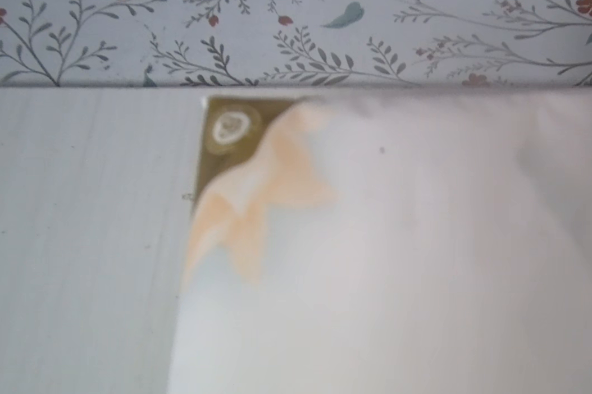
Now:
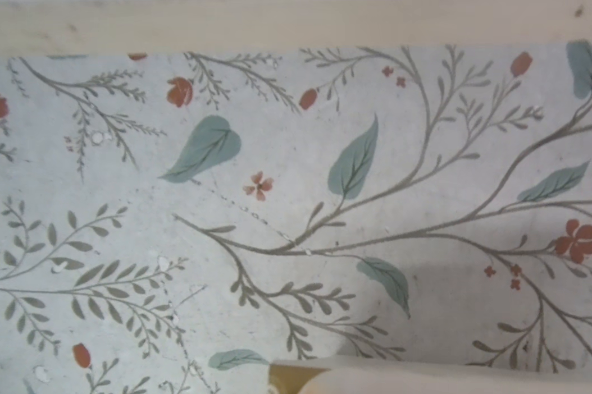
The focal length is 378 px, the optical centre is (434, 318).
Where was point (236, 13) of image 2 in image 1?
out of view
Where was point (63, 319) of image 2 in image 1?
out of view
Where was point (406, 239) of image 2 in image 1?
out of view
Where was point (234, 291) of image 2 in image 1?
out of view
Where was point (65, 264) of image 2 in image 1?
out of view
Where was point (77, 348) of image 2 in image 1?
out of view
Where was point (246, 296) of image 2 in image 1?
out of view
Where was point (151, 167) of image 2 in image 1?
out of view
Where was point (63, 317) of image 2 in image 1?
out of view
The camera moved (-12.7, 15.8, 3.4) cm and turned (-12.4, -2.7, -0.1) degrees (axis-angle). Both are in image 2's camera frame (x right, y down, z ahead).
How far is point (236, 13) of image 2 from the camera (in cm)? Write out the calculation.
Match in image 1: out of view, so can't triangulate
Depth ≈ 8.8 cm
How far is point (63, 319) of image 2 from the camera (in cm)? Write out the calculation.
Match in image 1: out of view, so can't triangulate
Depth ≈ 15.1 cm
